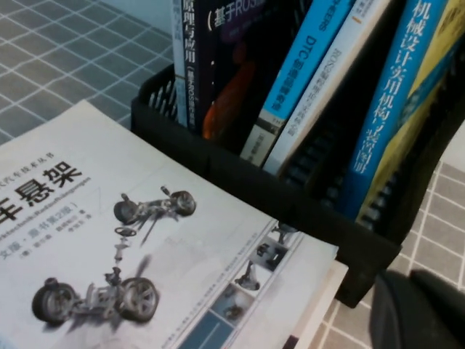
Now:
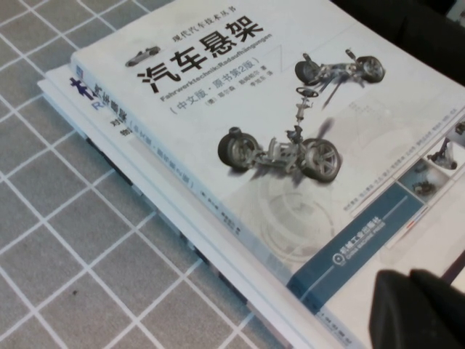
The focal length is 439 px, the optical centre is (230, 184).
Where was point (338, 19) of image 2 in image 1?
[153, 158]
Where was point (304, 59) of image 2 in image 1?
[122, 199]
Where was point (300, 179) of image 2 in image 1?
[118, 323]
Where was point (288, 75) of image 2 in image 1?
[106, 216]
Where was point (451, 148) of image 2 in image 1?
[254, 270]
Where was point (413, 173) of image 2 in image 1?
[224, 298]
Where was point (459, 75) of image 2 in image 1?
[257, 201]
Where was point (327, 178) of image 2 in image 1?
[145, 317]
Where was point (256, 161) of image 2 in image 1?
[72, 311]
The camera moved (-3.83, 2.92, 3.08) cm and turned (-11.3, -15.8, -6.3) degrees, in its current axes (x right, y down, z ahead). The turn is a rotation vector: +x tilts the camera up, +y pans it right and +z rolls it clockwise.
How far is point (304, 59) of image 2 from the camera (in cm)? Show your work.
Same point in image 1: (122, 199)
Lens distortion: small
Corrected for the turn = (122, 199) rotated by (11.3, 15.8, 6.3) degrees = (248, 107)
Disparity in x = 248 − 304 = -56 px
Pixels from centre = 248 − 230 = 18 px
Depth = (focal length × move right − pixels from centre × move ahead) / disparity = (439 × (-3.83) − 18 × 3.08) / (-56) = (-1681.37 − 55.44) / (-56) = -1736.81 / (-56) = 31.0 cm
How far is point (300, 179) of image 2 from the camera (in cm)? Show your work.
Same point in image 1: (118, 323)
Lens distortion: small
Corrected for the turn = (118, 323) rotated by (11.3, 15.8, 6.3) degrees = (235, 223)
Disparity in x = 235 − 300 = -65 px
Pixels from centre = 235 − 230 = 5 px
Depth = (focal length × move right − pixels from centre × move ahead) / disparity = (439 × (-3.83) − 5 × 3.08) / (-65) = (-1681.37 − 15.4) / (-65) = -1696.77 / (-65) = 26.1 cm
